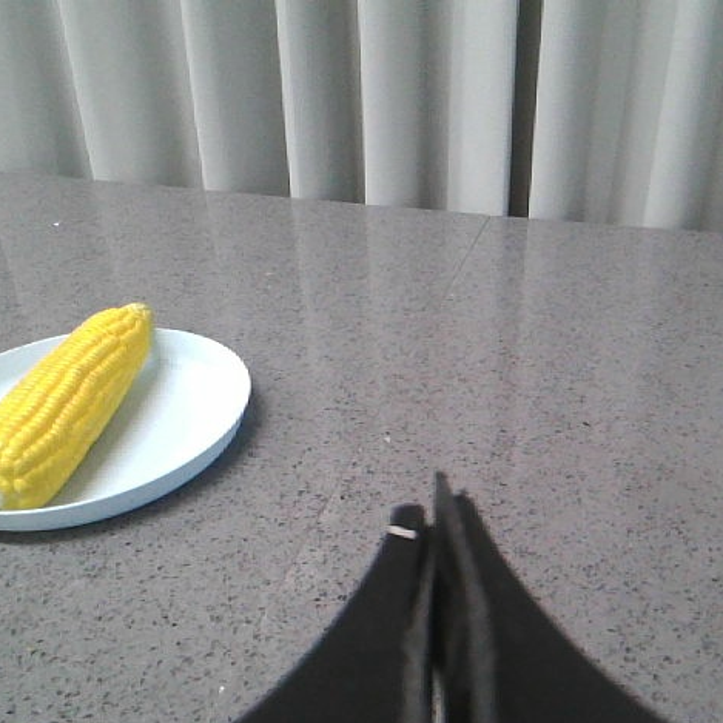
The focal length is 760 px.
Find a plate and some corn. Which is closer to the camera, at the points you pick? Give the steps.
Plate: pixel (190, 409), depth ≈ 45.8 cm
Corn: pixel (53, 406), depth ≈ 39.0 cm
Comparison: 39.0 < 45.8
Closer: corn
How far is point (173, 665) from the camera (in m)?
0.30
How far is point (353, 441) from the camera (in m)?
0.44
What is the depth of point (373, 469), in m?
0.41
